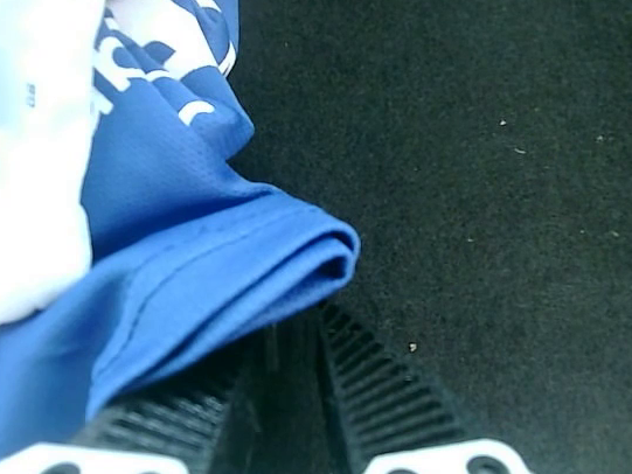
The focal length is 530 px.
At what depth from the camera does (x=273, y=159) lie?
143 millimetres

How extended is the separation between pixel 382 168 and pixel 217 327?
67 mm

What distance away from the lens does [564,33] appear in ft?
0.456

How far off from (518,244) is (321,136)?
0.192ft

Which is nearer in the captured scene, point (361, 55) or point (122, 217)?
point (122, 217)

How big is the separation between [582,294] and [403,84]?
7.1cm

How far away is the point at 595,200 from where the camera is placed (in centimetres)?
13.4

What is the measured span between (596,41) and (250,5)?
0.310 ft

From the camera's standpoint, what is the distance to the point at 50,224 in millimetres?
93

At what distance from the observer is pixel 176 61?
0.397 ft

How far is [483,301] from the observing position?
13.4 centimetres

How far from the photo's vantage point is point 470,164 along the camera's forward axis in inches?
5.42

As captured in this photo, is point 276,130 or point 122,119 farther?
point 276,130

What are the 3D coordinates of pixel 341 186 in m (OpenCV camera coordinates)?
(0.007, -0.014, 0.141)

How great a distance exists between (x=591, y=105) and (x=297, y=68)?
3.09 inches

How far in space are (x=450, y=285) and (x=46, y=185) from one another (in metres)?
0.094

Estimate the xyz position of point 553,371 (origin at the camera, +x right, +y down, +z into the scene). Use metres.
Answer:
(0.058, 0.033, 0.130)

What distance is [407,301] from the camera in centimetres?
13.6

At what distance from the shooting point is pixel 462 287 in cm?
13.5

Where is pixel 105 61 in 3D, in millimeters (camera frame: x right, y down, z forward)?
(-42, -35, 106)
